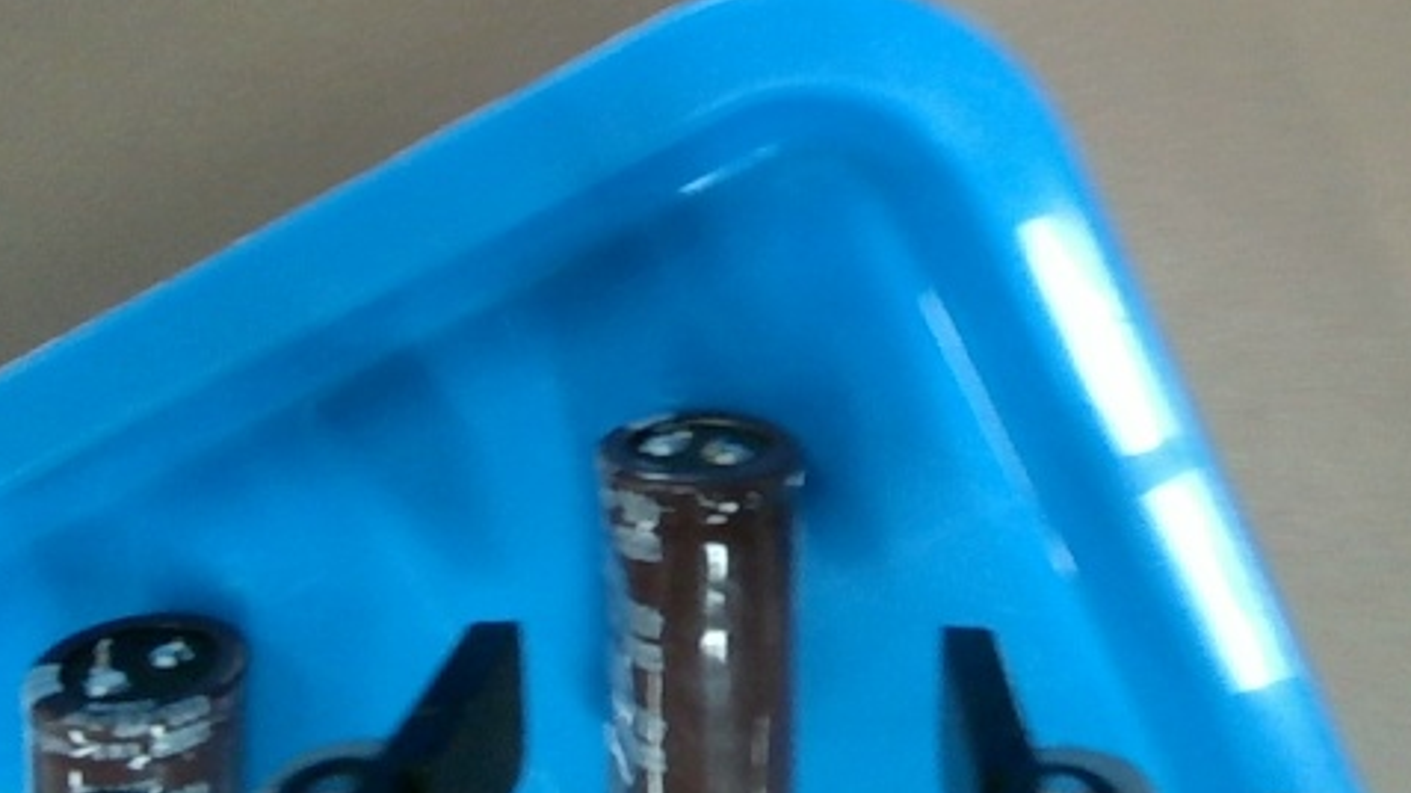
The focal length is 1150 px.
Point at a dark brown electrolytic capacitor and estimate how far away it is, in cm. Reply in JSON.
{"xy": [702, 634], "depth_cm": 16.4}
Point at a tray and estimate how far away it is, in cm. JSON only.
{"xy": [882, 60], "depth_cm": 13.5}
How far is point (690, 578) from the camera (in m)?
0.161
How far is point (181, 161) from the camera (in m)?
0.171
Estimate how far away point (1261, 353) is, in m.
0.180
